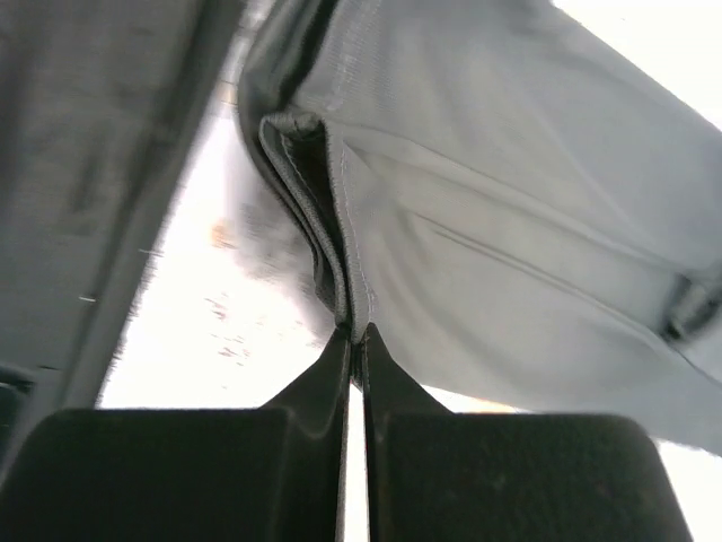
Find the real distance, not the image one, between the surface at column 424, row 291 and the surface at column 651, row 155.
17.9 cm

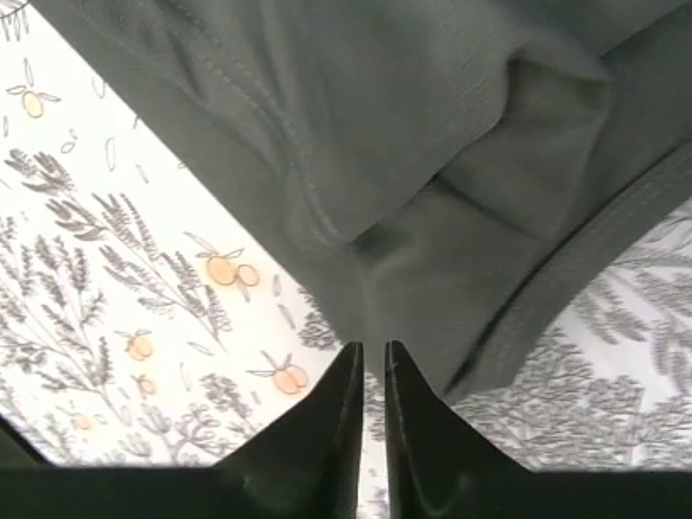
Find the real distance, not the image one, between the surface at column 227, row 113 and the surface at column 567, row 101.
10.3 cm

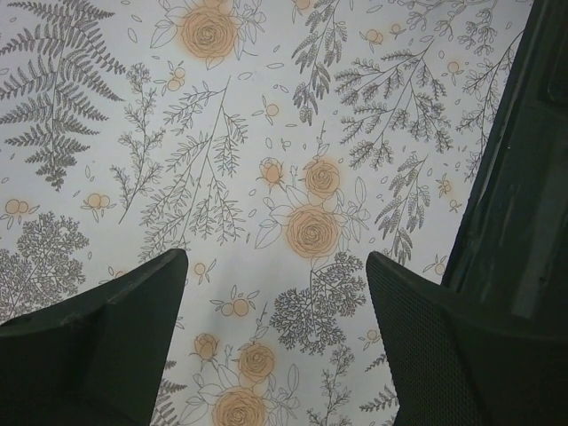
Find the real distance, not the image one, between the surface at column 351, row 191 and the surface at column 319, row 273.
6.7 cm

